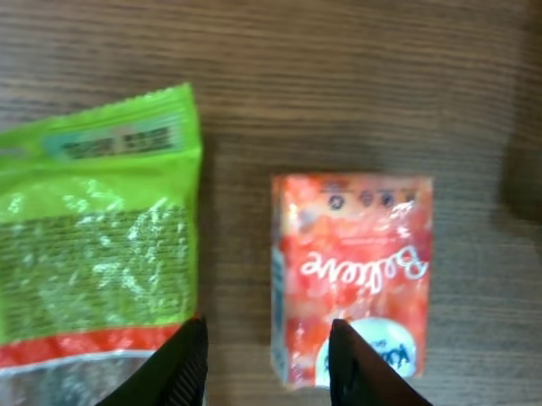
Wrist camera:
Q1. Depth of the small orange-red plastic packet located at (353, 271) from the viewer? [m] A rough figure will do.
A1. 0.12 meters.

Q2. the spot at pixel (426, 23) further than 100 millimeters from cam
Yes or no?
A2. Yes.

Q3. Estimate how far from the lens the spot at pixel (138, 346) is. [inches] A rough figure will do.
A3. 5 inches.

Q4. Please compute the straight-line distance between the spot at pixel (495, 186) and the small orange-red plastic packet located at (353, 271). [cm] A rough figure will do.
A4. 9 centimeters.

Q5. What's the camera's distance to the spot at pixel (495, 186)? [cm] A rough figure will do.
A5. 16 centimeters.

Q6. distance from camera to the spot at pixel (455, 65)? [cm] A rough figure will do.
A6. 15 centimeters.

